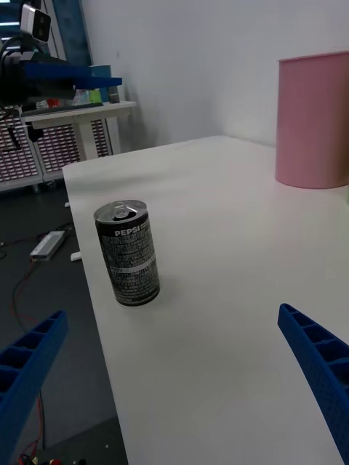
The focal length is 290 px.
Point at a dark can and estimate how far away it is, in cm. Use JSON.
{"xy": [125, 235], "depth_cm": 26.1}
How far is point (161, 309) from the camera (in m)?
0.30
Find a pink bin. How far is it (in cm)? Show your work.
Location: (313, 115)
Edge pixels: (312, 57), (312, 187)
Apparent size = 187 - 57 = 130 px
Physical size ~ 21.7 cm
Distance from the camera = focal length * physical size / apparent size = 290 * 21.7 / 130 = 48.4 cm
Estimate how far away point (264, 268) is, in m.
0.34
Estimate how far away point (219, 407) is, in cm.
20.3
